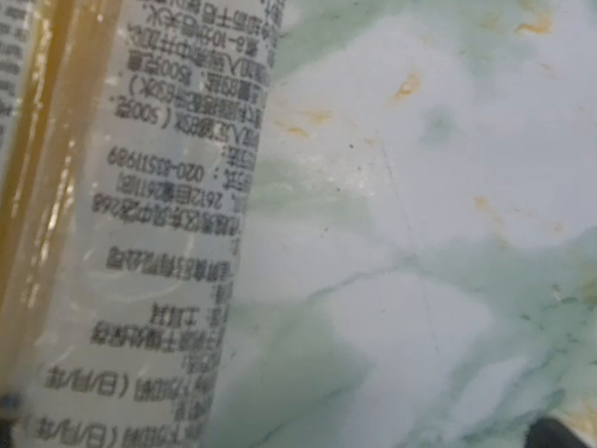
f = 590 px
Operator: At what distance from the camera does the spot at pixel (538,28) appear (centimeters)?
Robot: around 15.3 cm
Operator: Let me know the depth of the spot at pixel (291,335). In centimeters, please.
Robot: around 14.1 cm
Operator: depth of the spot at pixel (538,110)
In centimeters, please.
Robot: around 15.4 cm
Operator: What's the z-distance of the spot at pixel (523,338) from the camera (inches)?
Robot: around 6.2 in
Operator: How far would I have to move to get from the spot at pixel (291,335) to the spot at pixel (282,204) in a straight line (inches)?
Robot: around 1.1 in
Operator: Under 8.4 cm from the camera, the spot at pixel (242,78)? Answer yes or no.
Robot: no
